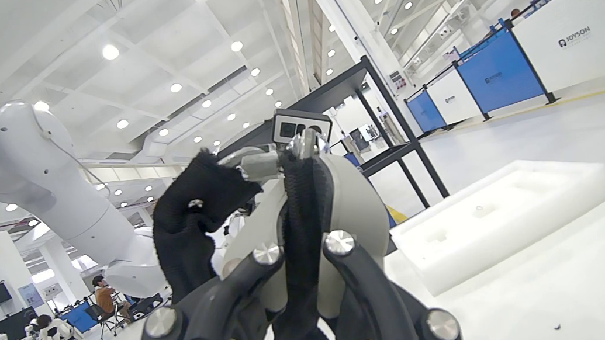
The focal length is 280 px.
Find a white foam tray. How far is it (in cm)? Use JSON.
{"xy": [528, 200], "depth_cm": 39.8}
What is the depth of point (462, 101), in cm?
444.2
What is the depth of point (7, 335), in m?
3.643
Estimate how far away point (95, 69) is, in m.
4.283
